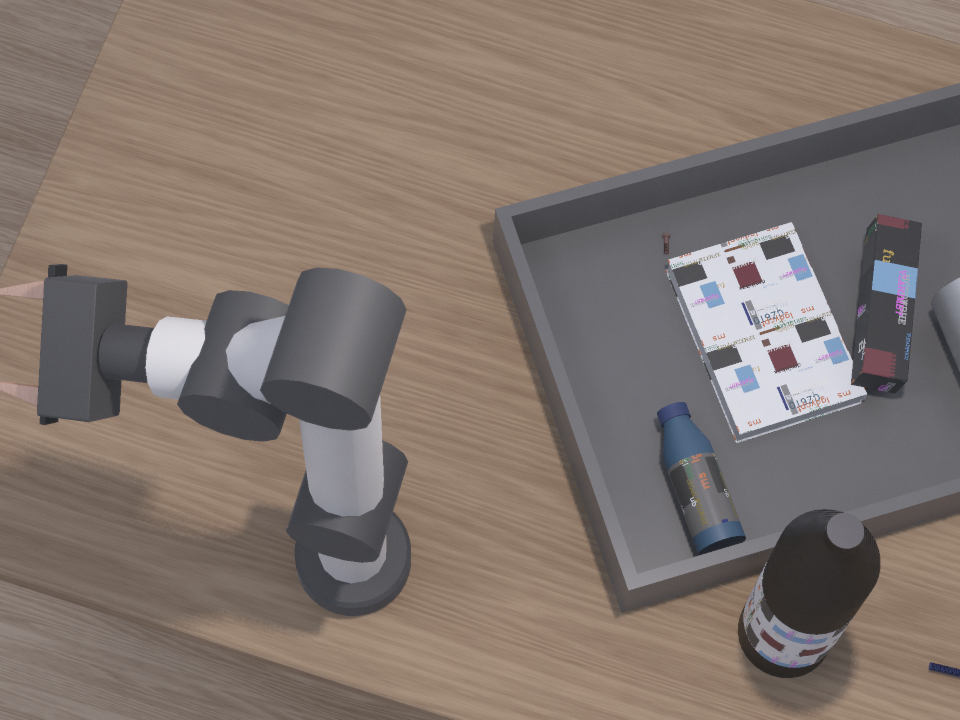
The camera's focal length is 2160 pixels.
more distant: the bottle at x=808, y=592 or the box at x=886, y=304: the box
camera-to-book at x=764, y=332 distance: 2.10 meters
est. distance the box at x=886, y=304 to pixel x=80, y=205: 0.80 meters
camera range to pixel x=658, y=255: 2.16 meters
lens-to-pixel x=80, y=205 distance: 2.17 meters
pixel x=621, y=213 depth value: 2.16 meters
